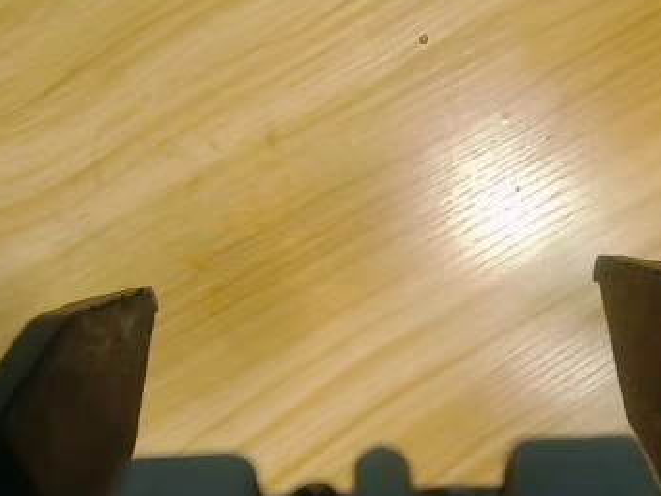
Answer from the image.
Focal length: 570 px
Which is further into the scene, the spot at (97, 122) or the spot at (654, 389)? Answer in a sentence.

Comparing the spot at (654, 389) and the spot at (97, 122), the more distant object is the spot at (97, 122).

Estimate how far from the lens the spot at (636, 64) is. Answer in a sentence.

From the viewpoint of this photo, the spot at (636, 64) is 24.4cm away.

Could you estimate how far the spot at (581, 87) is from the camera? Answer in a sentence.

The spot at (581, 87) appears at a camera distance of 24.1cm.

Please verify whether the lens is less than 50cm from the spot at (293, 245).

yes

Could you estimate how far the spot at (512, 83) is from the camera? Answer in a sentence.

Along the camera's viewing axis, the spot at (512, 83) is 23.8cm out.

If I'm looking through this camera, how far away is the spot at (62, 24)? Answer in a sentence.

The spot at (62, 24) has a depth from the camera of 21.7cm.

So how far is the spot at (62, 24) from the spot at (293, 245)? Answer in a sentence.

A string stretched from the spot at (62, 24) to the spot at (293, 245) would measure 11.1cm.

